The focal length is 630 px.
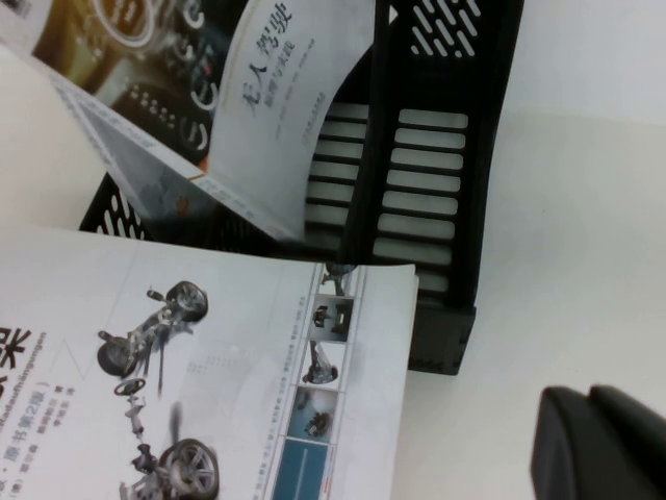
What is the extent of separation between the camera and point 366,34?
1.597 ft

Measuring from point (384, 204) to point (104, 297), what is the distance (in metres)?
0.251

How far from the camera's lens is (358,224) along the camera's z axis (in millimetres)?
425

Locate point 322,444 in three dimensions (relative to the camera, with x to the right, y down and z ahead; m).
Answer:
(-0.004, 0.085, 0.299)

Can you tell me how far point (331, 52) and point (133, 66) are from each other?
17.4 centimetres

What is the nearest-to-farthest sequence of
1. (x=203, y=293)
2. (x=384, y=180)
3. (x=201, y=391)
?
(x=201, y=391) < (x=203, y=293) < (x=384, y=180)

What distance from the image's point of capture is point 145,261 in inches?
14.18

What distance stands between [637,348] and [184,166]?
0.330m

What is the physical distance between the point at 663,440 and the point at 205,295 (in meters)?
0.279

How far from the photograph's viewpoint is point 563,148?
54.6cm

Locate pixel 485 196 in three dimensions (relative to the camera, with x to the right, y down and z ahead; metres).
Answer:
(0.095, -0.042, 0.389)

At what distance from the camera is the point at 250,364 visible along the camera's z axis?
0.323 meters

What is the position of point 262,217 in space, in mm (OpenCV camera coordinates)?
(-45, -31, 415)

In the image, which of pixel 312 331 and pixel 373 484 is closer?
pixel 373 484

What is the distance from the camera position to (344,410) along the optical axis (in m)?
0.305

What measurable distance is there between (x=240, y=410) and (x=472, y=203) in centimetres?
22.6

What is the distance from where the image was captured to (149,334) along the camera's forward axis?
13.22 inches

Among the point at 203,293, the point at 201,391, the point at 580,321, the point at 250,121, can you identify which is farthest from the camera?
the point at 580,321

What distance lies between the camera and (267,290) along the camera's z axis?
34.5cm

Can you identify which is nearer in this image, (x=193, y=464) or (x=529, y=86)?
(x=193, y=464)

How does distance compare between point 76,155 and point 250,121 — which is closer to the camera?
point 250,121

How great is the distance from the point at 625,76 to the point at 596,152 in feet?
0.211

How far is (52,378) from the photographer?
0.325m
